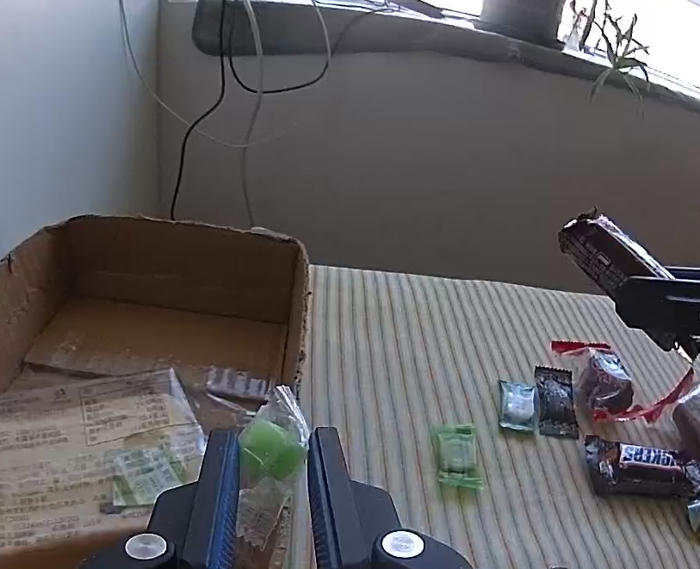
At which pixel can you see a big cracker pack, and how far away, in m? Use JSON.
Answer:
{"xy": [77, 449], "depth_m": 0.182}

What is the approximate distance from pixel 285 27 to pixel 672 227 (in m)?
0.710

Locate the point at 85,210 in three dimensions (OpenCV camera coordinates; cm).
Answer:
(-24.4, -7.2, 44.7)

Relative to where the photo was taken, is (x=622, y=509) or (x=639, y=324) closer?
(x=639, y=324)

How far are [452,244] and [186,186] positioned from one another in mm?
389

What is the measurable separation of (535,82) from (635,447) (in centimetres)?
55.9

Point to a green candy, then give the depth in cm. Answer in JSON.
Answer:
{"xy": [269, 449], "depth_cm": 11.3}

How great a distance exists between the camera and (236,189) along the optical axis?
0.697 m

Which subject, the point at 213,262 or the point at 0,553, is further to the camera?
the point at 213,262

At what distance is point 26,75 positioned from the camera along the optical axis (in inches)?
11.69

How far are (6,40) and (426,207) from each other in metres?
0.584

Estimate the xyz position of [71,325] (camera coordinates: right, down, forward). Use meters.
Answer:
(-0.174, 0.025, 0.300)

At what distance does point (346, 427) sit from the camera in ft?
0.920

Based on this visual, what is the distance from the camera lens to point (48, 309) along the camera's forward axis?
299mm

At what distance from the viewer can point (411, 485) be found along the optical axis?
252mm

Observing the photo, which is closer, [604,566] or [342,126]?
[604,566]

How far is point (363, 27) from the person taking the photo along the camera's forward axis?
2.066ft

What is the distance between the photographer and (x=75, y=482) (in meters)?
0.172

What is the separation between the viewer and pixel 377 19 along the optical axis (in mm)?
627
